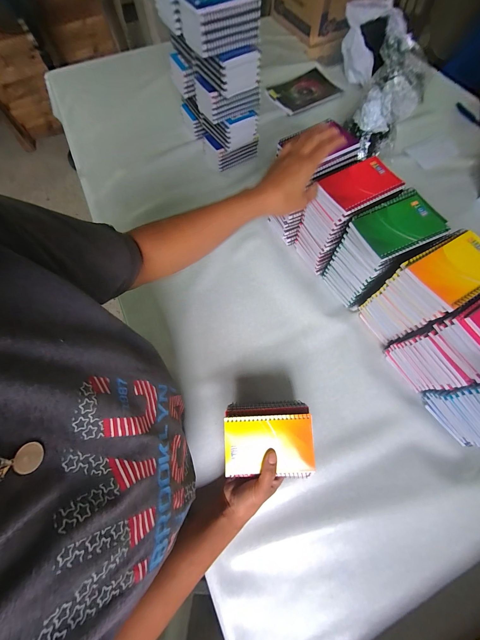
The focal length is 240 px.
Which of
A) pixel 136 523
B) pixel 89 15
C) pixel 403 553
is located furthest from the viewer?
pixel 89 15

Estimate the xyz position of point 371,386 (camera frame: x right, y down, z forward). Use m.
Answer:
(0.247, 0.125, 0.447)

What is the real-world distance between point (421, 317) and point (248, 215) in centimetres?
31.1

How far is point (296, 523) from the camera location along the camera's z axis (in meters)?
0.373

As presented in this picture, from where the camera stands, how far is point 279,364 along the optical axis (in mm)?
475

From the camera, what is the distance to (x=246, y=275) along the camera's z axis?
54.9cm

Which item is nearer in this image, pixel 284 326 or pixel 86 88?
pixel 284 326

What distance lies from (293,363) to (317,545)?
282 mm

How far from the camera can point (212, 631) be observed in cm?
96.4

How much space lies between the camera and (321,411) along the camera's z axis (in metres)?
0.440

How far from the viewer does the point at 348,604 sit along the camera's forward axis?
0.342 meters

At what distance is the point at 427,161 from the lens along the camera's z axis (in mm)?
742

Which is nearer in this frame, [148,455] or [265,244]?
[148,455]

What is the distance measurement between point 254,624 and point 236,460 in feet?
0.733

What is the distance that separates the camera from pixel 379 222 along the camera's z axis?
1.214ft

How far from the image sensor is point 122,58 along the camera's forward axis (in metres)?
0.865

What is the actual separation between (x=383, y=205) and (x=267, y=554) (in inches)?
22.93

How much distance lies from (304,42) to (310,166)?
1014mm

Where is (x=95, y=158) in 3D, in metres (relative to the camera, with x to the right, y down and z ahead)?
(-0.418, -0.467, 0.690)

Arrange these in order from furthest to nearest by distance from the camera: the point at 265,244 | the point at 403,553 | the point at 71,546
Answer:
the point at 265,244
the point at 403,553
the point at 71,546

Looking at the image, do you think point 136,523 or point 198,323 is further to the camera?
point 198,323

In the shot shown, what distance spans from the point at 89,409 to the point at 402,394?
1.620ft

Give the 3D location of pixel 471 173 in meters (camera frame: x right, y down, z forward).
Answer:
(0.634, -0.403, 0.653)
